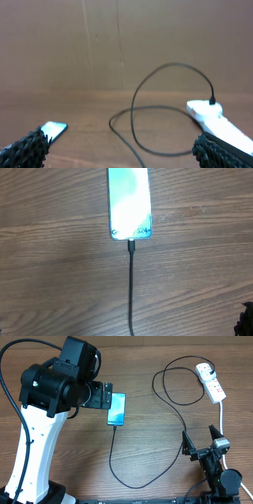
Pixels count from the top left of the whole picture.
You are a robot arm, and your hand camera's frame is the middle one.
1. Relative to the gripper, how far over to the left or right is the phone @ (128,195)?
Right: 3.1 cm.
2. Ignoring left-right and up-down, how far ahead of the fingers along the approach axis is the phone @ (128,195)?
34.6 cm.
